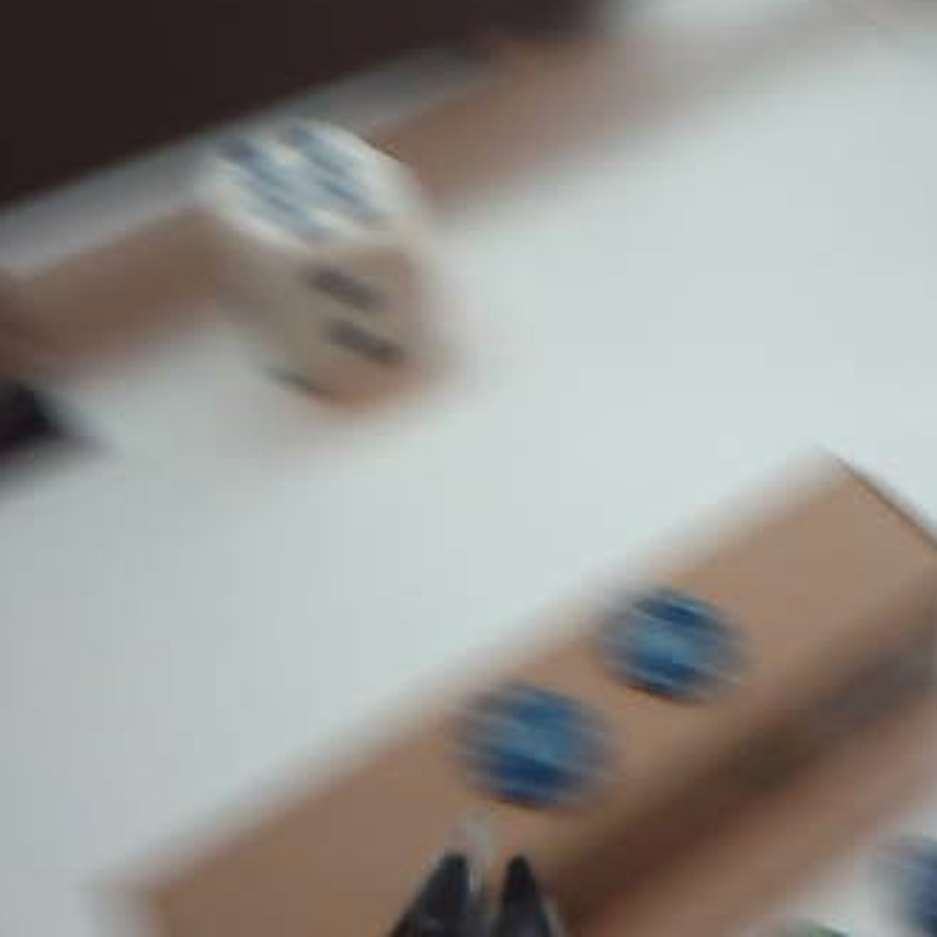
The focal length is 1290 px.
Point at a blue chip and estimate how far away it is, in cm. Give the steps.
Location: (534, 747)
Edges: (462, 744), (605, 744)
Apparent size = 605 - 462 = 143 px
Actual size: about 4.5 cm
Depth = focal length * actual size / apparent size = 1290 * 4.5 / 143 = 40.6 cm
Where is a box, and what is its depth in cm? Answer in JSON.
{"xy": [730, 790], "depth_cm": 41.1}
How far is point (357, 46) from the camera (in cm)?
69.8
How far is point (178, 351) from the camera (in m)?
0.638
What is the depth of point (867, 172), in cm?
70.3
